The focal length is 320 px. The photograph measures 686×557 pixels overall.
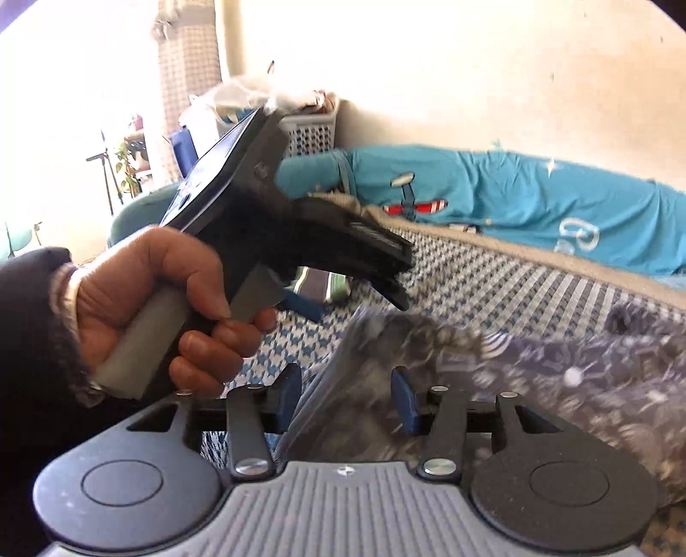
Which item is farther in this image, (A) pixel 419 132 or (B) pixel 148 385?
(A) pixel 419 132

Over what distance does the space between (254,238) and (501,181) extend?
1.661ft

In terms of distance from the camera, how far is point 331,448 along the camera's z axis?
0.194 m

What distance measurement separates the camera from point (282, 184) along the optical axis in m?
0.666

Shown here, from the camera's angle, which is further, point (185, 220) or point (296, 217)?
point (296, 217)

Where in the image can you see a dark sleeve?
[29,342]

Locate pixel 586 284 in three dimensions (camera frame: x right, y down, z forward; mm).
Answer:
(359, -18, 375)

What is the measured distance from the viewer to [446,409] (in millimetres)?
82

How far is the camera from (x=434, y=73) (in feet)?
1.941

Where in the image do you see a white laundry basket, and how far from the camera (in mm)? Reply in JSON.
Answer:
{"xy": [308, 133], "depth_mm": 789}

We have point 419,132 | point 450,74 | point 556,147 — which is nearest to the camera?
point 556,147

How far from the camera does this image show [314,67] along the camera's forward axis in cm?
84.9

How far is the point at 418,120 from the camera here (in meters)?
0.681

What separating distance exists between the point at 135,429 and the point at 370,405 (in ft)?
0.585

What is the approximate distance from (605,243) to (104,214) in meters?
1.920

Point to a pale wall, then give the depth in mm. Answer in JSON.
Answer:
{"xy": [471, 72], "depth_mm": 527}

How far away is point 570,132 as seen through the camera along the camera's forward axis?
17.04 inches

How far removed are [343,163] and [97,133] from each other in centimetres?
128.7

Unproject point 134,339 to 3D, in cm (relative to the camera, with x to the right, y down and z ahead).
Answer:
(-9.5, 2.0, 12.1)

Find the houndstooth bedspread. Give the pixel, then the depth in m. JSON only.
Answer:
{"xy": [493, 283], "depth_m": 0.418}

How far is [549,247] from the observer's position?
1.475 feet
